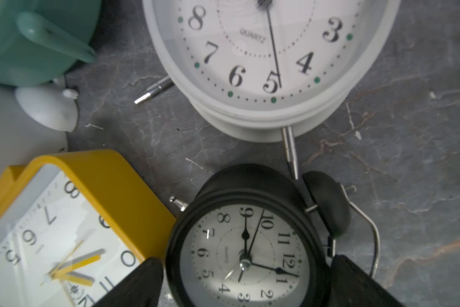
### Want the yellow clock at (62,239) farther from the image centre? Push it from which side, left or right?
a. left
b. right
b.

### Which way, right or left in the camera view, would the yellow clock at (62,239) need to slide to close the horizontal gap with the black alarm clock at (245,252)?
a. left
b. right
b.

